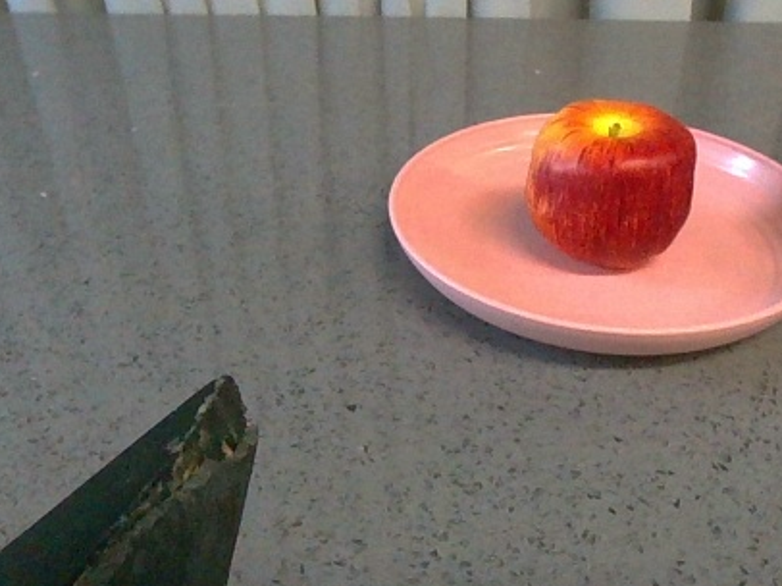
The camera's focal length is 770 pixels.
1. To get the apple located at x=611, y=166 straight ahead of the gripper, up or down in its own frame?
Down
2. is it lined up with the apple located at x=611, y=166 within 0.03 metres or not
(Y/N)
N
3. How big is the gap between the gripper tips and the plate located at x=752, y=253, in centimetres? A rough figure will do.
Roughly 27 centimetres
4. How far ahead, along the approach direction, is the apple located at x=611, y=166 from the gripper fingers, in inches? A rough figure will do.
Roughly 8 inches
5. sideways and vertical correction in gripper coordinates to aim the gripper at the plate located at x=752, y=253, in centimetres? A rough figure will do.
Right: 11 centimetres, down: 12 centimetres
